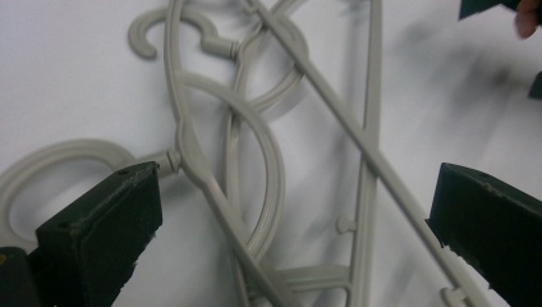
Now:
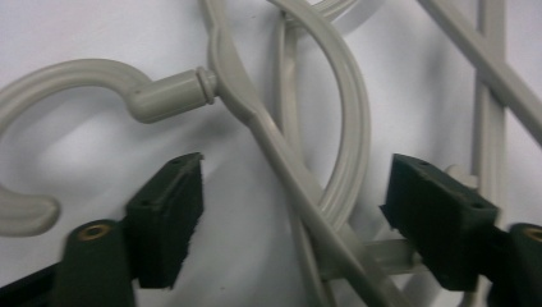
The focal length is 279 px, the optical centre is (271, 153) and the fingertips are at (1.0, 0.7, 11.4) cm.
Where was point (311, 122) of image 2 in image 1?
[248, 184]
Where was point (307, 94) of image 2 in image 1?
[246, 163]
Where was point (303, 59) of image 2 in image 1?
[245, 136]
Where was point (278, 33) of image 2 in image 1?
[227, 119]
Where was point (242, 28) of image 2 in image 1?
[201, 112]
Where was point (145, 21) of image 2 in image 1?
[127, 104]
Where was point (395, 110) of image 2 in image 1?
[312, 174]
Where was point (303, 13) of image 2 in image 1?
[242, 108]
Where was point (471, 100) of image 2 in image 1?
[357, 172]
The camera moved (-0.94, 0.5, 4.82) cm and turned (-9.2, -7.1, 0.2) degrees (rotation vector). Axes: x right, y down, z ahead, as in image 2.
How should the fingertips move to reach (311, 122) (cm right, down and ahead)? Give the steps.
In image 1: (248, 184)
Lens distortion: small
Corrected for the turn = (248, 184) rotated by (9.2, 7.1, -0.2) degrees = (283, 139)
Disparity in x = 283 - 311 = -28 px
Pixels from centre = 283 - 271 = 12 px
Depth = (focal length * move right - pixels from centre * move ahead) / disparity = (279 * (-0.94) - 12 * 4.82) / (-28) = (-262.26 - 57.84) / (-28) = -320.1 / (-28) = 11.4 cm
Right of the camera = (x - centre x) * depth / focal length = (311 - 271) * 11.4 / 279 = 1.6 cm
Down from the camera = (y - centre y) * depth / focal length = (122 - 153) * 11.4 / 279 = -1.3 cm
Offset = (right, down, depth) - fingertips = (1.6, -1.3, 11.4) - (1.0, 0.7, 11.4) = (0.6, -2.0, 0.0) cm
Between the fingers? no
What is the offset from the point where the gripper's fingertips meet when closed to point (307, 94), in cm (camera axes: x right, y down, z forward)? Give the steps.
In image 1: (246, 163)
Lens distortion: small
Corrected for the turn = (246, 163) rotated by (9.2, 7.1, -0.2) degrees = (281, 118)
Disparity in x = 281 - 307 = -26 px
Pixels from centre = 281 - 271 = 10 px
Depth = (focal length * move right - pixels from centre * move ahead) / disparity = (279 * (-0.94) - 10 * 4.82) / (-26) = (-262.26 - 48.2) / (-26) = -310.46 / (-26) = 11.9 cm
Right of the camera = (x - centre x) * depth / focal length = (307 - 271) * 11.9 / 279 = 1.5 cm
Down from the camera = (y - centre y) * depth / focal length = (94 - 153) * 11.9 / 279 = -2.5 cm
Offset = (right, down, depth) - fingertips = (1.5, -2.5, 11.9) - (1.0, 0.7, 11.4) = (0.5, -3.2, 0.5) cm
Between the fingers? no
